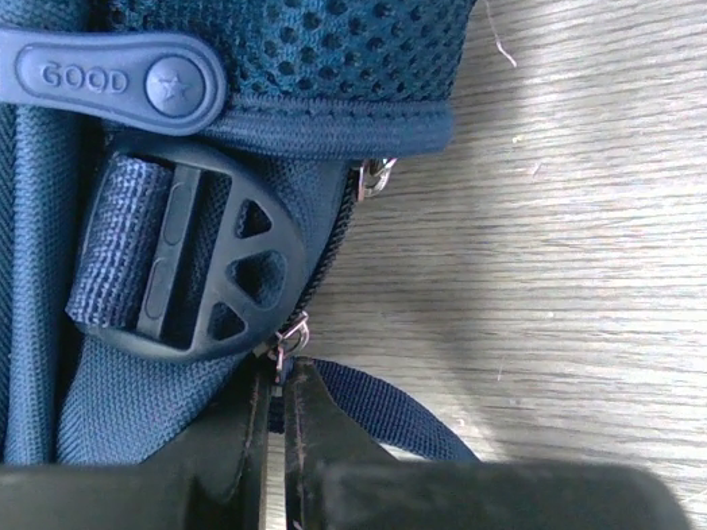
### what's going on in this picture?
a dark gripper is closed around a metal zipper pull on a blue fabric bag that's lying on a light wood-grain surface.

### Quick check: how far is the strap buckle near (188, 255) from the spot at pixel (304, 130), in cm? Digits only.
3

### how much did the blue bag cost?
i can't tell its price from the photo.

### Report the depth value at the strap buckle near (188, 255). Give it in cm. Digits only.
9

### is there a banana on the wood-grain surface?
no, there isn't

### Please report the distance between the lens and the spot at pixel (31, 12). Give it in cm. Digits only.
8

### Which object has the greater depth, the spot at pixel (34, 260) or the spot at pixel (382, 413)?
spot at pixel (382, 413)

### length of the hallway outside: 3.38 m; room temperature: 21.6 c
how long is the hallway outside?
the hallway outside is 3.38 m long.

